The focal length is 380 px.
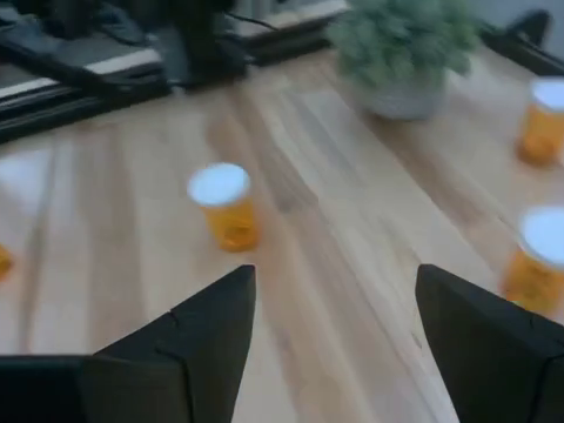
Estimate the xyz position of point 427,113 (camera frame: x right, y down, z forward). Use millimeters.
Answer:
(159, -108, 411)

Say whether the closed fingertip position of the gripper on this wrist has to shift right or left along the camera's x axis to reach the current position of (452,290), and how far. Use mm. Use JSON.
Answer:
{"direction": "right", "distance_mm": 22}

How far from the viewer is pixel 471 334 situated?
0.247 ft

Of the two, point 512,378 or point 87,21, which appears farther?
point 87,21

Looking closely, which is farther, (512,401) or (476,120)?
(476,120)

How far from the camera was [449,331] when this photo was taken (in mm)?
85

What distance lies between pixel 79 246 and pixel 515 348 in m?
0.386

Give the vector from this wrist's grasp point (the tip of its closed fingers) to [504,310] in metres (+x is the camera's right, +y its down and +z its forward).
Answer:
(0.028, 0.000, -0.036)

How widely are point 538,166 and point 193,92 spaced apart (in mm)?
433

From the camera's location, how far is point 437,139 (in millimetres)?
393

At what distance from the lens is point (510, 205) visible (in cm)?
32.0

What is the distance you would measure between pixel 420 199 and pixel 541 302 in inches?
5.08

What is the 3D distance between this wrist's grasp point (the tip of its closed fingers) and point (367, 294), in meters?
0.189

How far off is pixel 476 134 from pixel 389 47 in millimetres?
133

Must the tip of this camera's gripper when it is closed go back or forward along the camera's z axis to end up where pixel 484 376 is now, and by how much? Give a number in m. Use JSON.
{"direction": "back", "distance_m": 0.037}

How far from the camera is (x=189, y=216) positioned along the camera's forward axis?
37.4 cm

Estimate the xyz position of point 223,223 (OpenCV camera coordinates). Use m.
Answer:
(-0.046, 0.010, 0.310)

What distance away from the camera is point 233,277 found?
96mm

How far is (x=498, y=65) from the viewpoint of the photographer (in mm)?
471

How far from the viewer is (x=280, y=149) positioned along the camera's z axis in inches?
16.60

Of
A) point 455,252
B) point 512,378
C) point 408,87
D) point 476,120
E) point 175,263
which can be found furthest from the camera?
point 476,120

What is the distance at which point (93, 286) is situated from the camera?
1.100ft

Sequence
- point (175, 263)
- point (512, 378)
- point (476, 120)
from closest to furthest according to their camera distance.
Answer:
point (512, 378) < point (175, 263) < point (476, 120)

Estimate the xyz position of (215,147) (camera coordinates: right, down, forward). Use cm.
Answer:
(-7.6, -7.4, 44.4)

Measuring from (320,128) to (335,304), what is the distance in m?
0.225

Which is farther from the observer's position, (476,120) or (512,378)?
(476,120)

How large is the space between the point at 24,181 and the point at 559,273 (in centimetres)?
52.9
